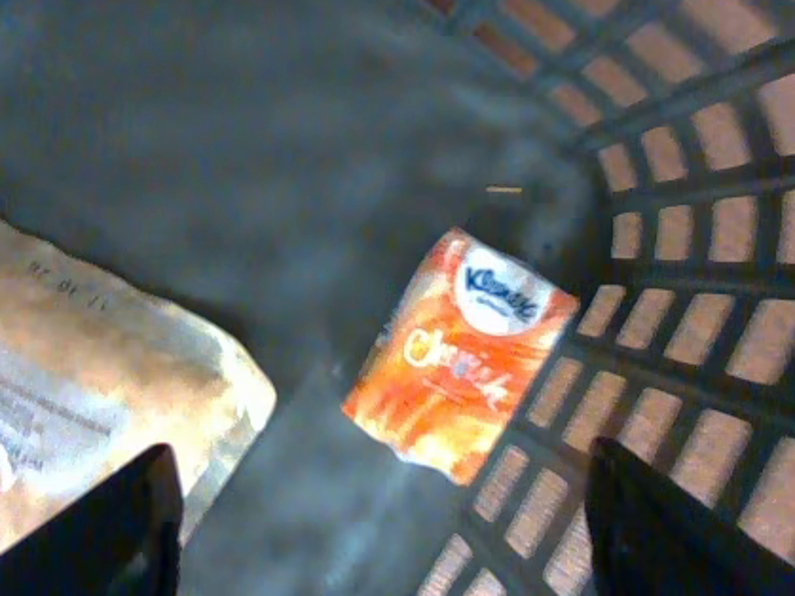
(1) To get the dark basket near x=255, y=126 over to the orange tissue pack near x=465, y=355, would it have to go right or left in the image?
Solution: right
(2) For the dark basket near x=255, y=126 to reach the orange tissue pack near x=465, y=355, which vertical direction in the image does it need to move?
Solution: down
